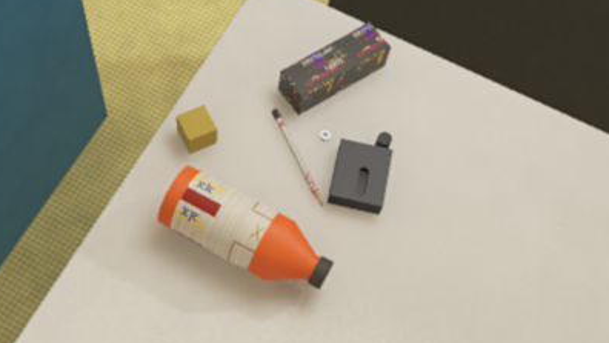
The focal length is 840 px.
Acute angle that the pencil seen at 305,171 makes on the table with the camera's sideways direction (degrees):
65
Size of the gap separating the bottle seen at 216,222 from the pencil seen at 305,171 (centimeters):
4.9
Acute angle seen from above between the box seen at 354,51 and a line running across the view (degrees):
35
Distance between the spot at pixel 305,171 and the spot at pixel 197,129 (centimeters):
11.9
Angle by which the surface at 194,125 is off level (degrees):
0
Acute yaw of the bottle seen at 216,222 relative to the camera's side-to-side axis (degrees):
27
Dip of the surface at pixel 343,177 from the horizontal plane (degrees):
1
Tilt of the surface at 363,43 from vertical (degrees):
90
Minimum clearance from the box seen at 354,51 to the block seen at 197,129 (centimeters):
8.8
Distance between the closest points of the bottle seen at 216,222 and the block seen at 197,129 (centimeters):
3.2
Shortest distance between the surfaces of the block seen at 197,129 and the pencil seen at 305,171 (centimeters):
6.7
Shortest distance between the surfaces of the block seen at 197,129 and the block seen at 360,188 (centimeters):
12.6
